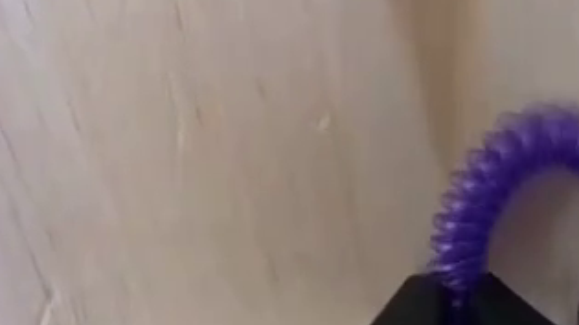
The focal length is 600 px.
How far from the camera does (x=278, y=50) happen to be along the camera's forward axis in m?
0.085

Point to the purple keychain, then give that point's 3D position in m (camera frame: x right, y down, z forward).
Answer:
(576, 250), at (0.044, 0.013, 0.085)

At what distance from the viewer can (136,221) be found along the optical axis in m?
0.097

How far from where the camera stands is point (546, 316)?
89mm

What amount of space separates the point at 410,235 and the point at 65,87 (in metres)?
0.054

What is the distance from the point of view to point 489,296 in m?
0.086

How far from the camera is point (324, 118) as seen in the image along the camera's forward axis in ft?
0.282

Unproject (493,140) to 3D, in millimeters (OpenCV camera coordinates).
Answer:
(29, -3, 80)

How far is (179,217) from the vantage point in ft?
0.312

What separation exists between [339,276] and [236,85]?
3.2 cm

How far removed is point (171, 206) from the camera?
0.095 meters

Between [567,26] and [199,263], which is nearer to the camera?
[567,26]

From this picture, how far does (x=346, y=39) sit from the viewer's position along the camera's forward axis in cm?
8.2

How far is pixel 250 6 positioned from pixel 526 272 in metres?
0.057

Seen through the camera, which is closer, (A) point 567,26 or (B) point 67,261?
(A) point 567,26

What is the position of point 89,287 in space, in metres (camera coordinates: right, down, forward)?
(-0.031, 0.020, 0.102)
